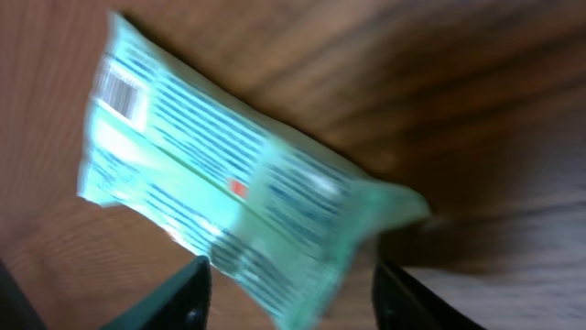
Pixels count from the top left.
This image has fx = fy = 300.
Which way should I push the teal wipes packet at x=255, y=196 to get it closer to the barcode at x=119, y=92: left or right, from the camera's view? left
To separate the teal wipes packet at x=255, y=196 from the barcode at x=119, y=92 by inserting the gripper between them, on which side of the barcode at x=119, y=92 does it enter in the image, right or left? right
